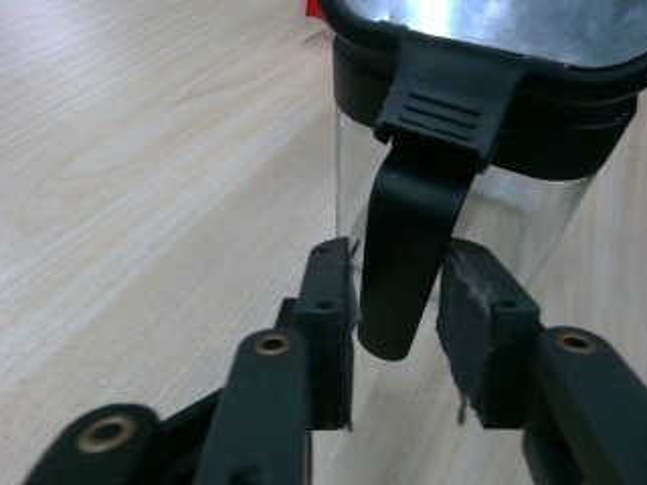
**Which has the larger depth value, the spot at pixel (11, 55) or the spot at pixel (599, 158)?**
The spot at pixel (11, 55)

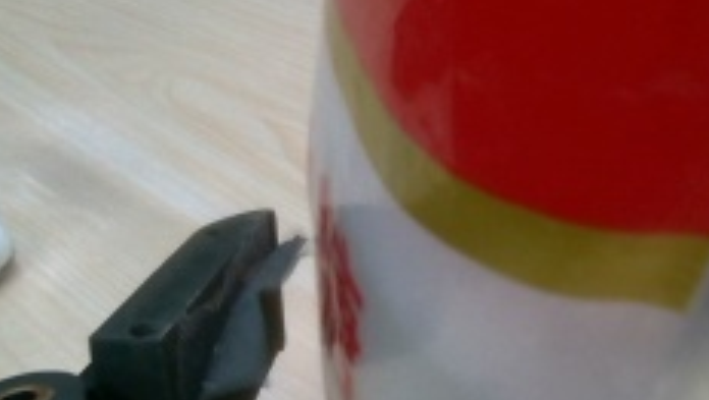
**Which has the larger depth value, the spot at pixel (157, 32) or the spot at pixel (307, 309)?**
The spot at pixel (157, 32)

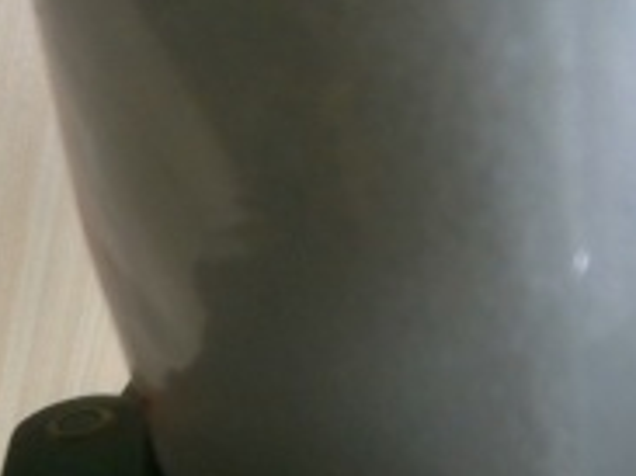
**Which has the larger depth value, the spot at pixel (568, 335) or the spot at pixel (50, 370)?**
The spot at pixel (50, 370)

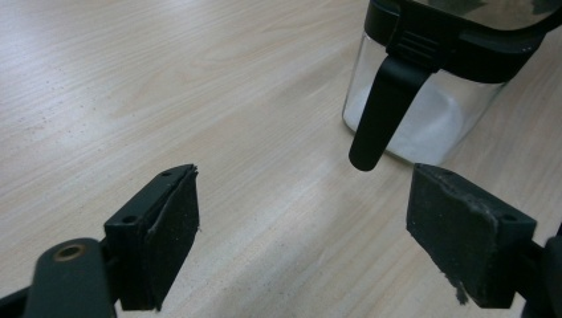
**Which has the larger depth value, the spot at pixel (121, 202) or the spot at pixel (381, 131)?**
The spot at pixel (121, 202)

